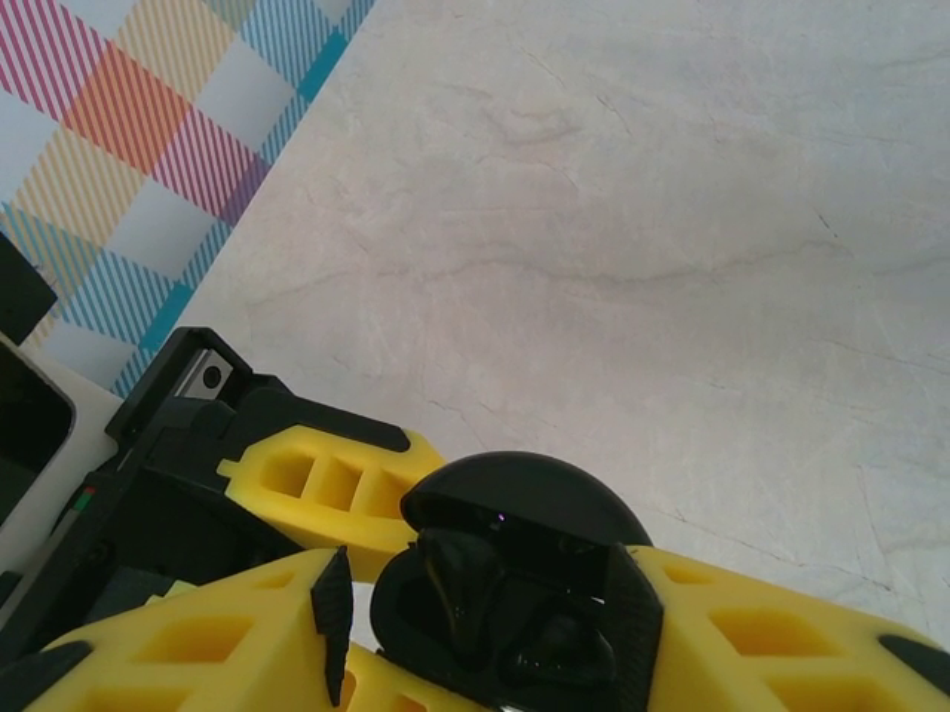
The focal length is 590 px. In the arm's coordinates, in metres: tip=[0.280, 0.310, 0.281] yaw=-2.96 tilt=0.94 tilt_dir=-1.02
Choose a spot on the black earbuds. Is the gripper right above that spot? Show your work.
Black earbuds: pixel (463, 582)
Where the gripper would land: (489, 578)
Gap right in the picture ≈ -0.004 m
Gap up in the picture ≈ 0.000 m
Picture right, in the arm's axes = (cos(yaw), sin(yaw)) = (cos(-2.96), sin(-2.96)) = (-0.984, -0.181)
Picture up, in the arm's axes = (-sin(yaw), cos(yaw)) = (0.181, -0.984)
Move = gap right · picture right + gap up · picture up = -0.004 · (-0.984, -0.181) + 0.000 · (0.181, -0.984) = (0.004, 0.001) m
Target = tip + move = (0.280, 0.310) + (0.004, 0.001) = (0.284, 0.311) m
Length of the move = √(0.004² + 0.001²) = 0.004 m
Lined up (within 0.02 m)? 0.004 < 0.02, so yes
